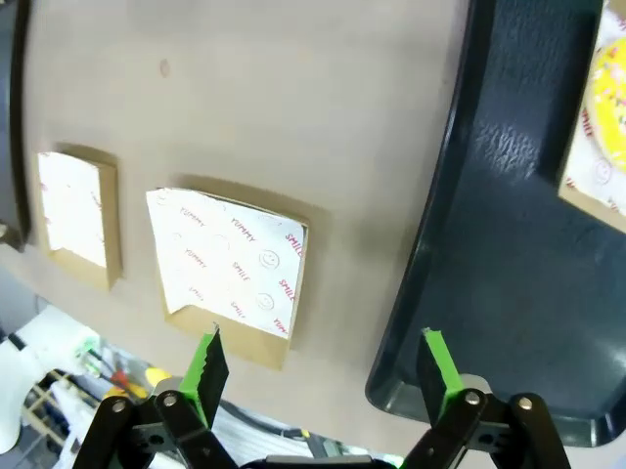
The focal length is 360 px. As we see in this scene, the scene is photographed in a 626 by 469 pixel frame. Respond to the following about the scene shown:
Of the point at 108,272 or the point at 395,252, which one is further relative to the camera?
the point at 108,272

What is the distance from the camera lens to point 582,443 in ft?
0.804

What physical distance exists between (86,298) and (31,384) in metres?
0.358

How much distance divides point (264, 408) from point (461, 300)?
0.822 feet

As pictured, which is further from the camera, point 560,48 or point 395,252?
point 395,252

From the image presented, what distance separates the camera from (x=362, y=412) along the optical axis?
326 mm

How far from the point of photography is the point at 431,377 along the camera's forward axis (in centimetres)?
11.0

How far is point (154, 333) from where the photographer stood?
0.375 m

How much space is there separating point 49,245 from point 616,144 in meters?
0.553

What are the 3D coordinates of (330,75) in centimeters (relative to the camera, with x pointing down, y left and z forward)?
(-11.1, -0.8, 21.9)

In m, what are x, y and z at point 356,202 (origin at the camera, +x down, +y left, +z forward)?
(-0.028, -0.027, 0.248)

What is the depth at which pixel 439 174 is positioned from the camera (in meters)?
0.200

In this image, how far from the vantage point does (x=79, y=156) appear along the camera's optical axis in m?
0.312

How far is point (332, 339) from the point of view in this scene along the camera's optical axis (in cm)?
30.1

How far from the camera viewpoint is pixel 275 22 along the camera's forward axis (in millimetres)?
213

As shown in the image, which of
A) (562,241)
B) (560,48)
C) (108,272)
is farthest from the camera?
(108,272)

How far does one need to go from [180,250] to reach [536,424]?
0.936 feet

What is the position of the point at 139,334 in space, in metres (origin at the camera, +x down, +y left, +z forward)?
(0.112, 0.217, 0.386)

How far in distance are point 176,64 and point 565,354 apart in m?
0.400

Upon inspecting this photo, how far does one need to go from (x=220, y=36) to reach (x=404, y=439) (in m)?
0.407

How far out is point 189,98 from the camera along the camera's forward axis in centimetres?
25.3

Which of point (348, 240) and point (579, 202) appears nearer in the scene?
point (579, 202)

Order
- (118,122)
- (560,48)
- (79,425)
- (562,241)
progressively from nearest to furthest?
(560,48) < (562,241) < (118,122) < (79,425)
